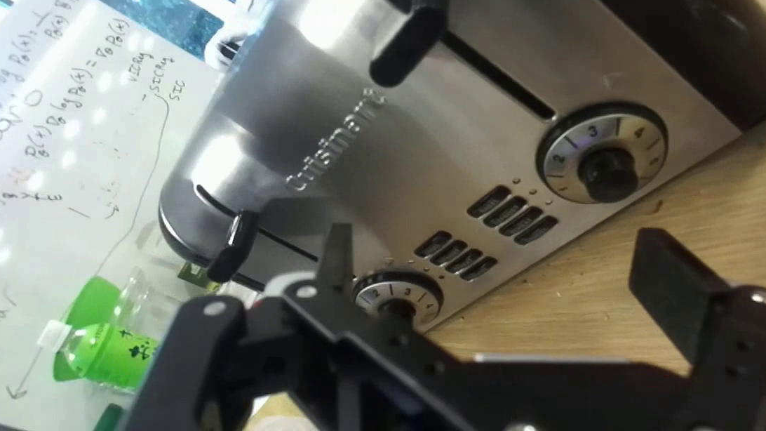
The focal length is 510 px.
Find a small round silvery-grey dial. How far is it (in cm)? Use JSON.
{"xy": [604, 151], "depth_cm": 19.7}
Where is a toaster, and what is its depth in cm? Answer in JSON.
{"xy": [488, 75], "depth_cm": 18.5}
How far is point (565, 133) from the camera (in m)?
0.195
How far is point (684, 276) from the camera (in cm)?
13.2
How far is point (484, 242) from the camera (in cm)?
24.7
